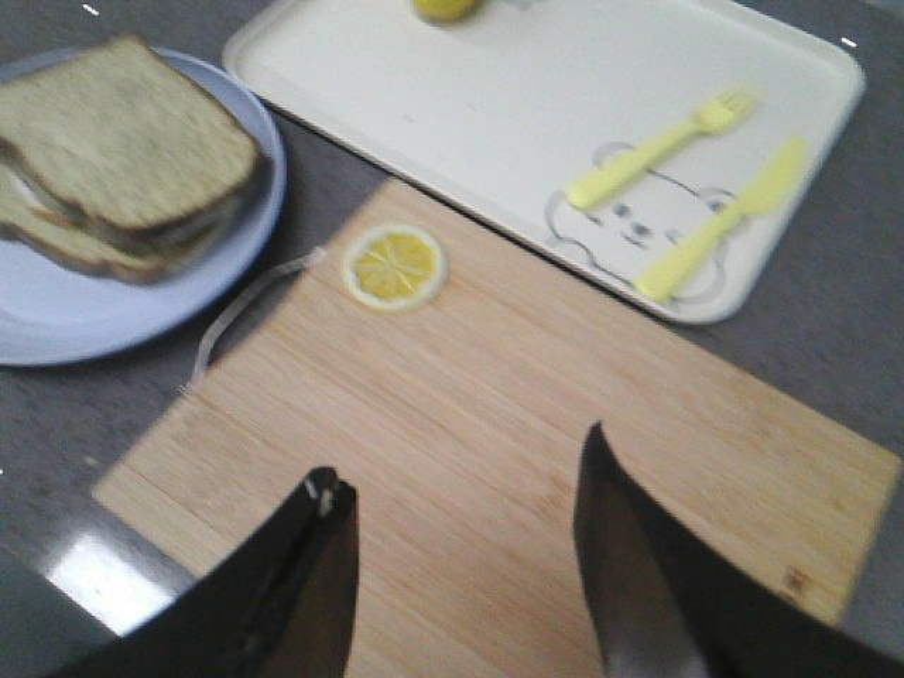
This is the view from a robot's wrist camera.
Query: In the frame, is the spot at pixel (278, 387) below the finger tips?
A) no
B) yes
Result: A)
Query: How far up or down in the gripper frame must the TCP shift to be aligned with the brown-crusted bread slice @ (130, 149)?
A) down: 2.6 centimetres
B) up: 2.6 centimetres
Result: B)
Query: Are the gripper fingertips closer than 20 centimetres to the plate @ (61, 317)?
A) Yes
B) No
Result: B)
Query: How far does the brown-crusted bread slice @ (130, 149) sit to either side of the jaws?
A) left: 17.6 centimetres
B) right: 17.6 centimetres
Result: A)
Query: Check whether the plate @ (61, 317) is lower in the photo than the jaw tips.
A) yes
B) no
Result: B)
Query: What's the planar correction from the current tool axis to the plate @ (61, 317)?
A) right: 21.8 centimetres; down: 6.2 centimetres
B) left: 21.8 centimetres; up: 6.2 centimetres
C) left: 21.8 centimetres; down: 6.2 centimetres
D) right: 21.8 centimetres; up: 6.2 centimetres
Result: C)
